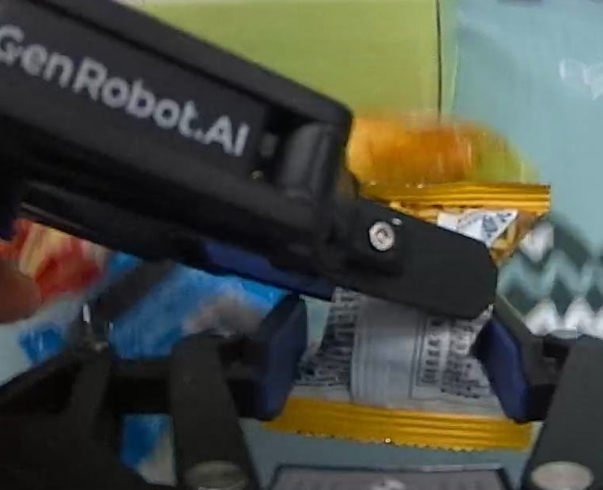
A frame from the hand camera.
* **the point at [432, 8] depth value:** 26.7 cm
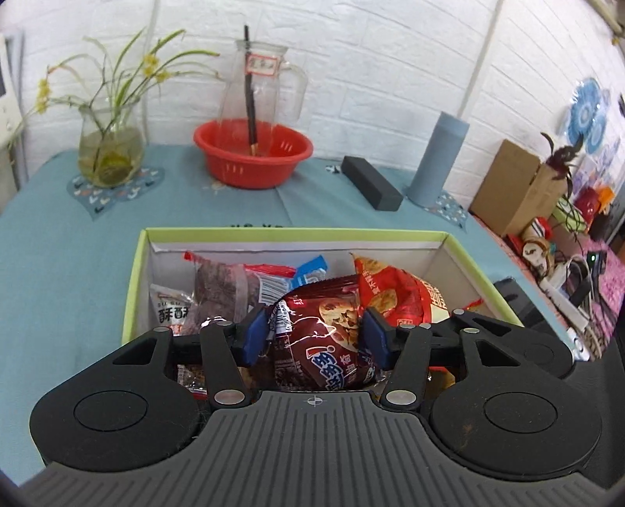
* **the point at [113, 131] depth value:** 31.2 cm
